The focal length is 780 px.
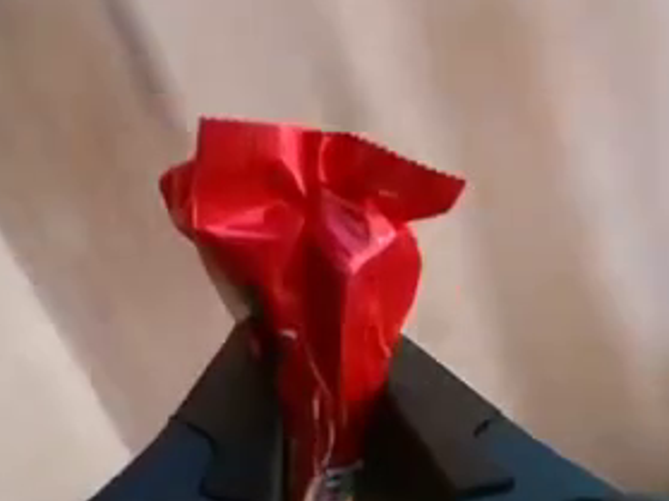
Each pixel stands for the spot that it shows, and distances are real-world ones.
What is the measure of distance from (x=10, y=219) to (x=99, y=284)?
23mm

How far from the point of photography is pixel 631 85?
20.2 centimetres

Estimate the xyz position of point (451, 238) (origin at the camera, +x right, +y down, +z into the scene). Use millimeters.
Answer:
(28, -3, 194)

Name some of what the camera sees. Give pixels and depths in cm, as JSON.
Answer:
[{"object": "red candy", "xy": [310, 243], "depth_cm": 7.9}]

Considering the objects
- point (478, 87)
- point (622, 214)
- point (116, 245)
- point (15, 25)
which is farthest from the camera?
point (622, 214)

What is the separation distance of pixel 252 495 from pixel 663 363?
0.206 m

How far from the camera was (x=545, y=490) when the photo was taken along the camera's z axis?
0.065 meters

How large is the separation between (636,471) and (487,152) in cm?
12.2

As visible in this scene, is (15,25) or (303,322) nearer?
(303,322)

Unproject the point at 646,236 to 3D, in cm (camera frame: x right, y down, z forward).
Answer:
(8.3, -0.4, 22.1)

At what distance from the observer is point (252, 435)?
0.233ft

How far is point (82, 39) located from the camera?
144 mm

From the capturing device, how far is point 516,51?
7.29 inches

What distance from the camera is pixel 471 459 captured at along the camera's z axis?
2.72 inches

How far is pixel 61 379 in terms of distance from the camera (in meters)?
0.164

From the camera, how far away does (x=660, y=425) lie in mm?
249

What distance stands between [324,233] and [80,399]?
0.361ft

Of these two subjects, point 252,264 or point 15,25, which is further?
point 15,25
